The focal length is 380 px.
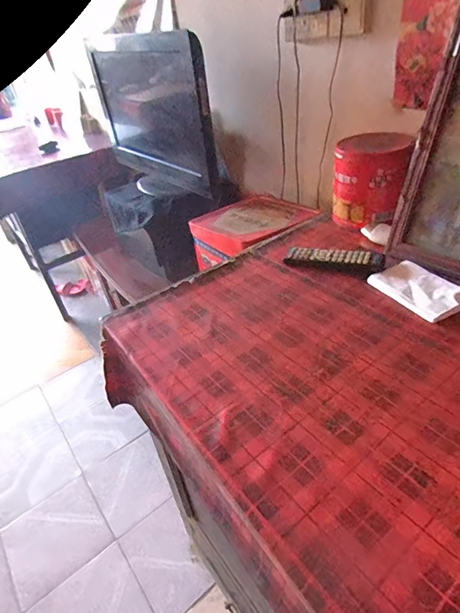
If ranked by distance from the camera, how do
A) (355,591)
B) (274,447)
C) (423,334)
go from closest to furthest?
(355,591)
(274,447)
(423,334)

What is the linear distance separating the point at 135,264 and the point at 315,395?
1111mm

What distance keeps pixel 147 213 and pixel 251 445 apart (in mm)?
960

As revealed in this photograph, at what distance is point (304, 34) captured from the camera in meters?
0.846

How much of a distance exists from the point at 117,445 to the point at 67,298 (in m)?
1.261

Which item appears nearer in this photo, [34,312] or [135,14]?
[135,14]

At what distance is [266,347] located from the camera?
0.563 meters

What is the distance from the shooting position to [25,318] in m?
2.573

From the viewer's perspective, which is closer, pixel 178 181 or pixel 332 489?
pixel 332 489

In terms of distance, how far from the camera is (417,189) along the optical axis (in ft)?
2.208

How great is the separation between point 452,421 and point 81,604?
3.896ft

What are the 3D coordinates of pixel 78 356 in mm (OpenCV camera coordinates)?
(-793, 260, 1996)

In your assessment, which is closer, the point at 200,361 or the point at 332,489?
the point at 332,489

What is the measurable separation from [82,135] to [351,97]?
1.911 m

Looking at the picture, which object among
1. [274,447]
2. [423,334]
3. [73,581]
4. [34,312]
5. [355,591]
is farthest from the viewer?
[34,312]

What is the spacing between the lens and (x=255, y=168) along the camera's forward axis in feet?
4.240

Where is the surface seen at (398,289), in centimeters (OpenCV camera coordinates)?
(27.7, -2.8, 62.5)

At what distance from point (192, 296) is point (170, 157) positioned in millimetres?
696

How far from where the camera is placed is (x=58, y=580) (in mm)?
1157

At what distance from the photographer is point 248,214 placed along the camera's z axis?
3.355 ft

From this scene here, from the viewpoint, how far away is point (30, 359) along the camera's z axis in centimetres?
208.1

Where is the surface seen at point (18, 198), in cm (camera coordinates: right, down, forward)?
(-97.2, -49.7, 175.2)

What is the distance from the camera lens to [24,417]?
177.1 cm
